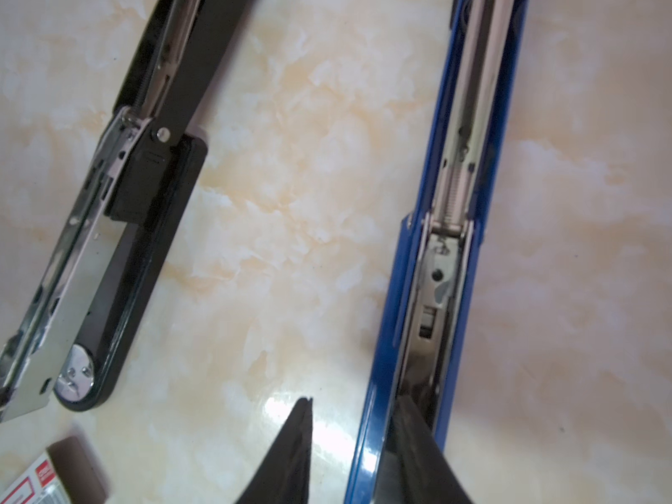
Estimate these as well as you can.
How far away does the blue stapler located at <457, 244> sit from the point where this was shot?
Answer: 93 millimeters
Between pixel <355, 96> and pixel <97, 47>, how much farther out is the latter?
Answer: 42 millimeters
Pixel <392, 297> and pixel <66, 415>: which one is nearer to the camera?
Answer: pixel <392, 297>
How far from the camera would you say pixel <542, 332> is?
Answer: 107 millimeters
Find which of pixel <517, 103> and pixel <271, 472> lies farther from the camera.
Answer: pixel <517, 103>
